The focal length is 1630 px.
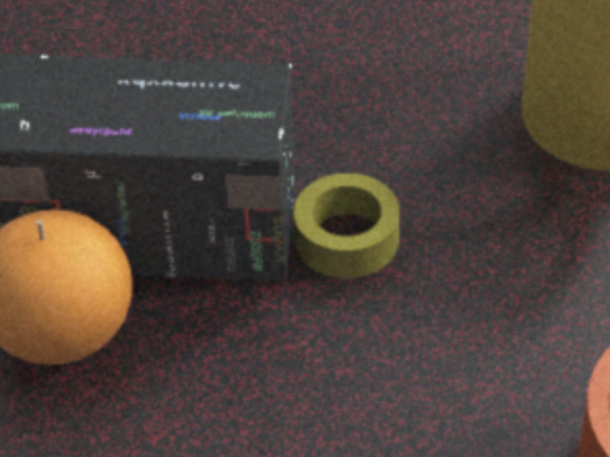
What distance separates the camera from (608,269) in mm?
743

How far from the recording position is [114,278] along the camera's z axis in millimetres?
687

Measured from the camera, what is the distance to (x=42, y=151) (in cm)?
69.3

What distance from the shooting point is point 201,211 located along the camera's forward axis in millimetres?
712

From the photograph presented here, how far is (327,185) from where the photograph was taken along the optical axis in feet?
2.484
